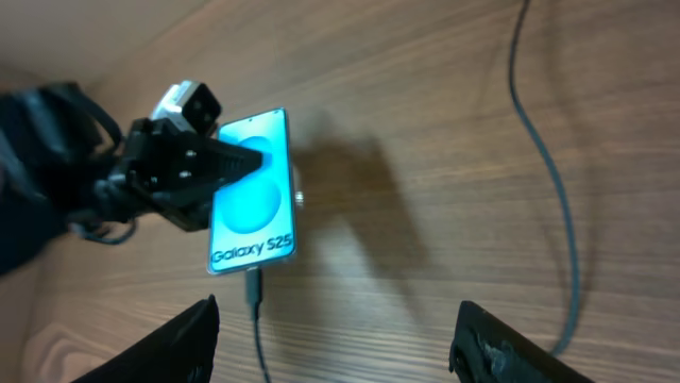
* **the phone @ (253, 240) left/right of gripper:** left
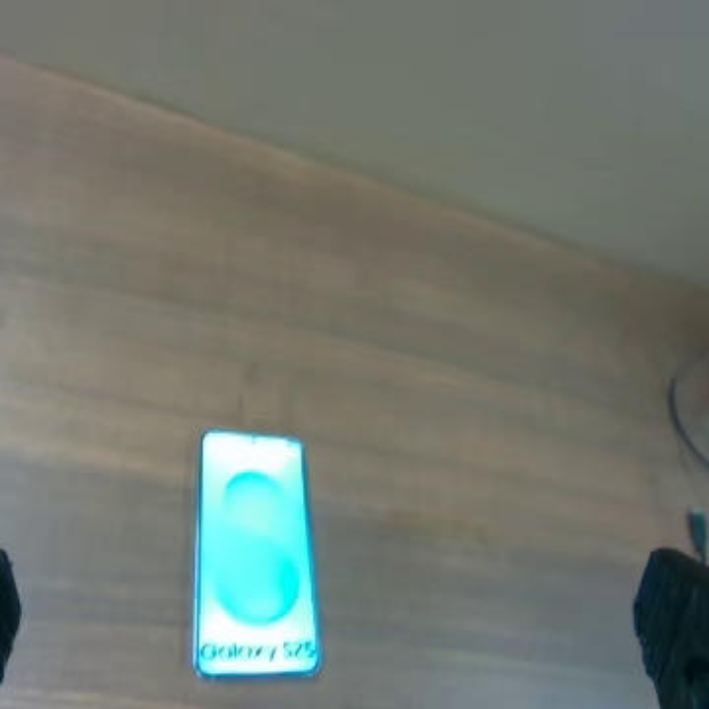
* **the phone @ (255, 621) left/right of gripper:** left
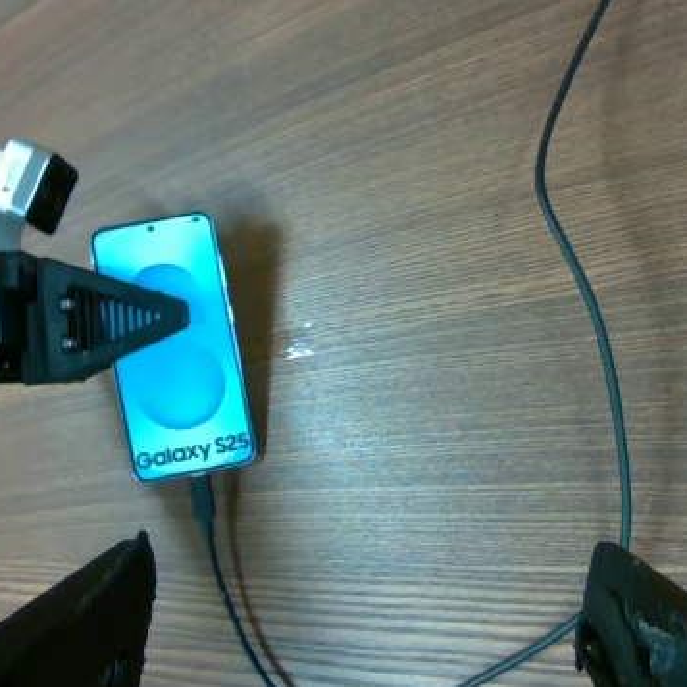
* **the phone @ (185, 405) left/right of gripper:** left
